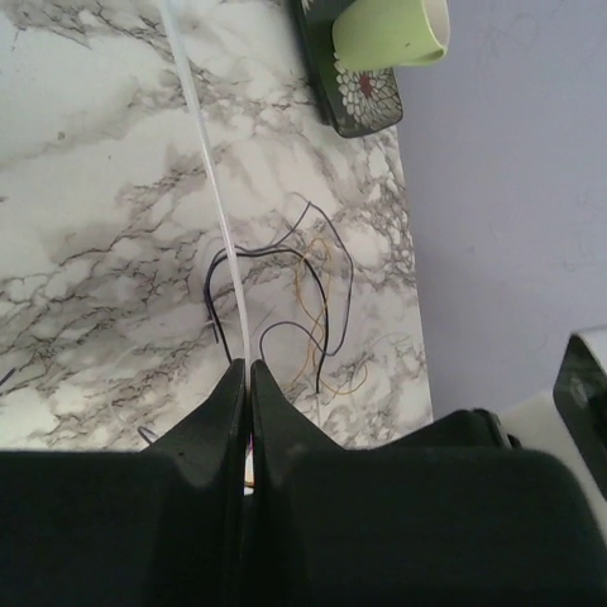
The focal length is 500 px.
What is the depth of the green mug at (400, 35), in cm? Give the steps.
Actual span ≈ 12.1 cm
Opposite edges: (333, 35), (448, 35)
Span in the image = 448 - 333 = 115 px
Depth = focal length × actual span / span in the image = 500 × 12.1 / 115 = 52.6 cm
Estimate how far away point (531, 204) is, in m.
0.669
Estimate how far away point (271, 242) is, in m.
0.442
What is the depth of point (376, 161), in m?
0.626
